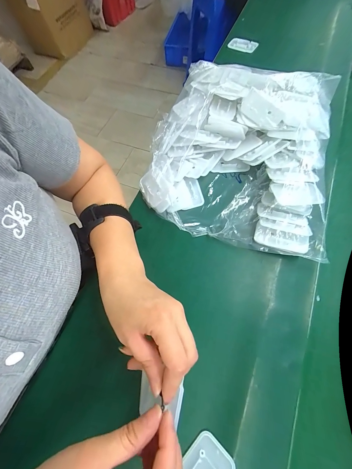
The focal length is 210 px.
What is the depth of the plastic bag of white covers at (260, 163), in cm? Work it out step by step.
Endpoints: (139, 181), (325, 200)
Actual size: about 30.0 cm
Size in the image = sqrt((325 - 139)^2 + (200 - 181)^2) = 187 px
Depth = focal length * actual size / size in the image = 210 * 30.0 / 187 = 33.7 cm
